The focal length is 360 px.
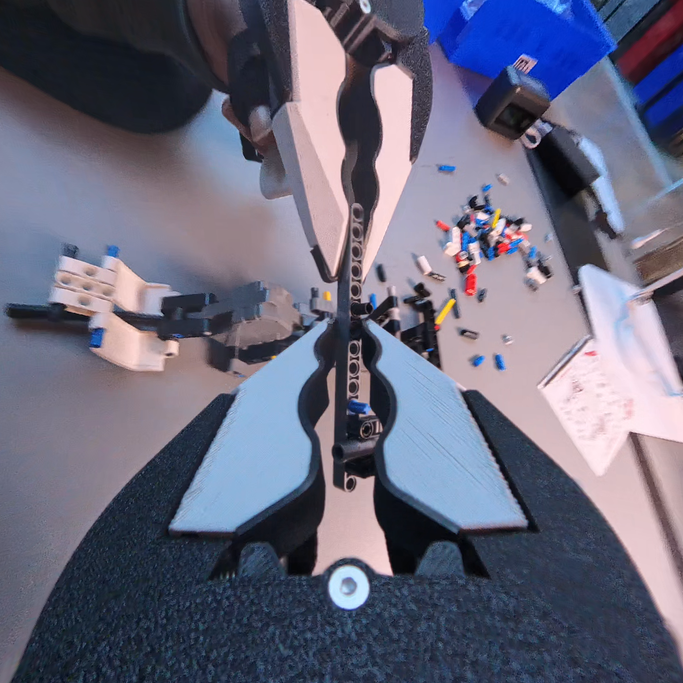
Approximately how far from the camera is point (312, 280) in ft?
0.917

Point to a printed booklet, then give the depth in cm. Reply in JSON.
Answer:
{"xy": [588, 404], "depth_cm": 36.7}

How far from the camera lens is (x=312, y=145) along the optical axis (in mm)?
138

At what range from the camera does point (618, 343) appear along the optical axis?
1.435 ft

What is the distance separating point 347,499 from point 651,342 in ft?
1.640

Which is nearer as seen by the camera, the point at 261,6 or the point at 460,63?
the point at 261,6

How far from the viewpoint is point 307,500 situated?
2.70 inches

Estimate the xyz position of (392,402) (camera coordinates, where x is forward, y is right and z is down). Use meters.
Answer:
(0.093, 0.014, 0.017)

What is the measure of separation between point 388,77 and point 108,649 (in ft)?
0.664

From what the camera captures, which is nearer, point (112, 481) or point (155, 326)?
point (112, 481)

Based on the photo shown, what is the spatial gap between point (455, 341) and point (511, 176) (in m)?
0.304

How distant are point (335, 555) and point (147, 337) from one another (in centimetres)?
17.0

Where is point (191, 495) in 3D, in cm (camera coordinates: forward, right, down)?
(6.8, -2.9, 3.0)

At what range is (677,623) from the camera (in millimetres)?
306

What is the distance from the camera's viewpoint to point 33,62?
0.237m

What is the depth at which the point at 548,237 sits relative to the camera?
1.512 feet

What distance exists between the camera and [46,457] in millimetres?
171

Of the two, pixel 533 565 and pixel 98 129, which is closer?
pixel 533 565
